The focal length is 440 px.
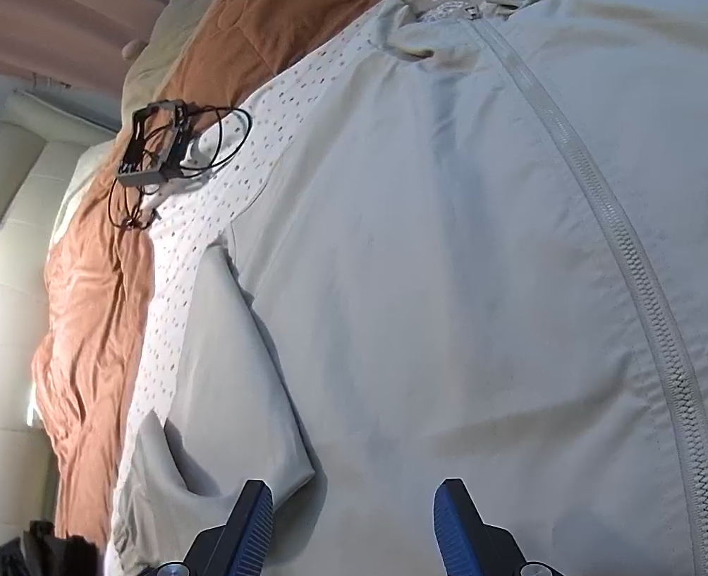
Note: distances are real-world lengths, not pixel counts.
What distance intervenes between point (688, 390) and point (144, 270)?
2.297 ft

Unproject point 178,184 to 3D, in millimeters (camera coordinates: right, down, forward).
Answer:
(-268, -171, 630)

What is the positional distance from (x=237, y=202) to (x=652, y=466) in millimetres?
487

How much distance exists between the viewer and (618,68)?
184 millimetres

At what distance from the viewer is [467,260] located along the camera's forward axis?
204 mm

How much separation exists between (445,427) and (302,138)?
31.7 centimetres

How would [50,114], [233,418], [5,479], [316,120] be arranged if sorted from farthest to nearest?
[50,114] → [5,479] → [316,120] → [233,418]

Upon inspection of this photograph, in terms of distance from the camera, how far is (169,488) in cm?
28.5

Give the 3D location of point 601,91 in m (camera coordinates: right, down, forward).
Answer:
(0.126, -0.111, 0.186)

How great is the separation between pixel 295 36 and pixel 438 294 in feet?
1.65

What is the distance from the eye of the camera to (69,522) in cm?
57.9

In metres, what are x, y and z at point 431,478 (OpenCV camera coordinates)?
(0.032, 0.077, 0.163)

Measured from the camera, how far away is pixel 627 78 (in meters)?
0.18

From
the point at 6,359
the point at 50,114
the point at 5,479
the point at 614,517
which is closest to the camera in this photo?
the point at 614,517

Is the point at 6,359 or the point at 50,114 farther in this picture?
the point at 50,114

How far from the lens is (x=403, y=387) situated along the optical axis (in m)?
0.20

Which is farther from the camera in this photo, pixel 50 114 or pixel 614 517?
pixel 50 114

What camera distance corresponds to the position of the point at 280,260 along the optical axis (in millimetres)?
337

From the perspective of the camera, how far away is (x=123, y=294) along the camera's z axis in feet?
2.17

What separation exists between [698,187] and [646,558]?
0.14 m

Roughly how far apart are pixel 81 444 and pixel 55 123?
1264 mm

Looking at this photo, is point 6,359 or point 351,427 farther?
point 6,359

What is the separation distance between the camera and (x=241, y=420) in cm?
27.9
